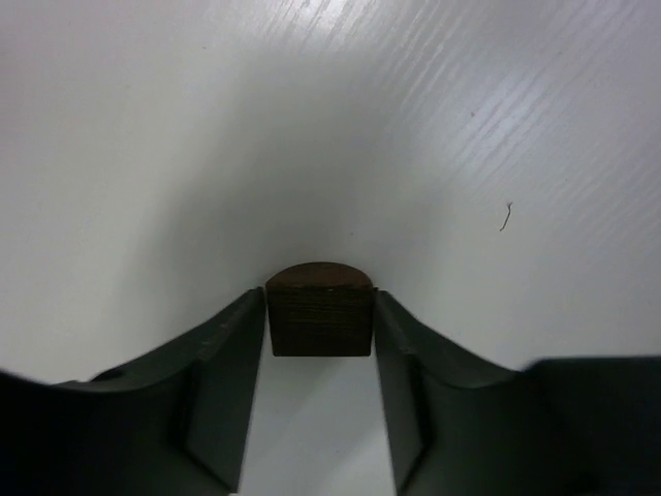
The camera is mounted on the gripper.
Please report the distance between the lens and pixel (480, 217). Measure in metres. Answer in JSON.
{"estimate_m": 0.142}
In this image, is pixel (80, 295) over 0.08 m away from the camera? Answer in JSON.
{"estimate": true}
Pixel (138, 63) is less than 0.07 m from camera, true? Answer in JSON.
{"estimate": false}
